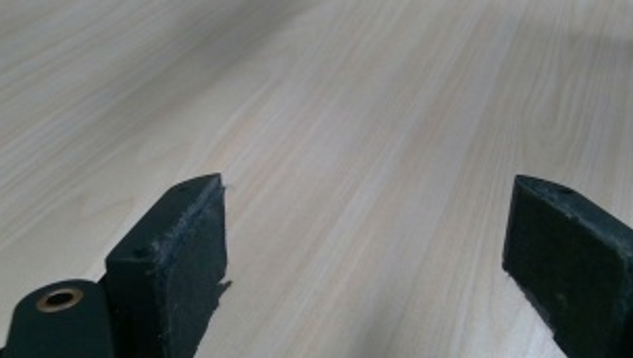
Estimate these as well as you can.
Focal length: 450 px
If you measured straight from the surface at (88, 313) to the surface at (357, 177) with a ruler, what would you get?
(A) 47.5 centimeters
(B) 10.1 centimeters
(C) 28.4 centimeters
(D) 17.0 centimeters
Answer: D
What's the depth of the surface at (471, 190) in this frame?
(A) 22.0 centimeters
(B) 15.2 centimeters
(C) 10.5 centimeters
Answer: A
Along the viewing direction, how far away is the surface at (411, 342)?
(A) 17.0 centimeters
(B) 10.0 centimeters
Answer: A
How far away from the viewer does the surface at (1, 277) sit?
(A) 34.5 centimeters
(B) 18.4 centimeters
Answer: B
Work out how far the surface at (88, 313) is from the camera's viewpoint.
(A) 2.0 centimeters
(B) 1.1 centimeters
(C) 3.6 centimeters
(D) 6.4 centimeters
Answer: D
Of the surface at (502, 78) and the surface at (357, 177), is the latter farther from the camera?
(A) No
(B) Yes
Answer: A
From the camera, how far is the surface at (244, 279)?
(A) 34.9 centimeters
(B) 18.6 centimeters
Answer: B
